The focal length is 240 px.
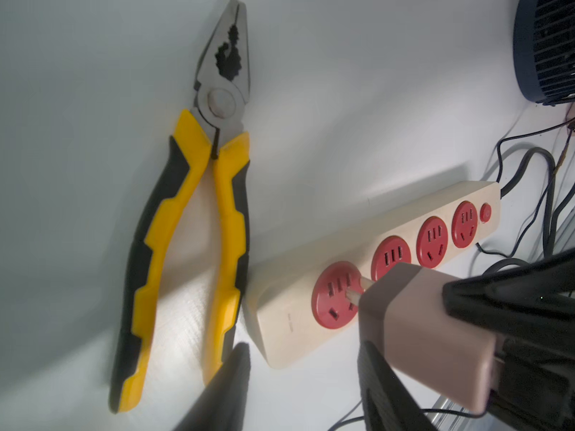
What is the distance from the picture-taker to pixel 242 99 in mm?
115

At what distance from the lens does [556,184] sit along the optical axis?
361mm

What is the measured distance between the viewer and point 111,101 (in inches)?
4.17

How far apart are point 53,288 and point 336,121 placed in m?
0.16

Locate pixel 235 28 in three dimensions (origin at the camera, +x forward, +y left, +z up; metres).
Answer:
(0.111, 0.023, 0.079)

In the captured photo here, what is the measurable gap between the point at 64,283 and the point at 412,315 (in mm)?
139

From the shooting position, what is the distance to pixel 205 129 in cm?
10.9

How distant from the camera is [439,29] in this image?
195 millimetres

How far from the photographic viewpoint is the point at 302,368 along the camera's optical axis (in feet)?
0.55

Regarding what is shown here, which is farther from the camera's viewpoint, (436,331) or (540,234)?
(540,234)

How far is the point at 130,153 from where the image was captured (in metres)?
0.11

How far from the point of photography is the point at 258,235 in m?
0.14

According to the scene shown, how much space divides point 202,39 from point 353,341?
0.21 meters

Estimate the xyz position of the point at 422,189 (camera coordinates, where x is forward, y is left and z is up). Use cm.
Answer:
(20.6, -12.0, 2.1)

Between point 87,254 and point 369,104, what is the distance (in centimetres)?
17.9

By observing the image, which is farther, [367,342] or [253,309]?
[253,309]

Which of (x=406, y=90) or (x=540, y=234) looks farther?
(x=540, y=234)
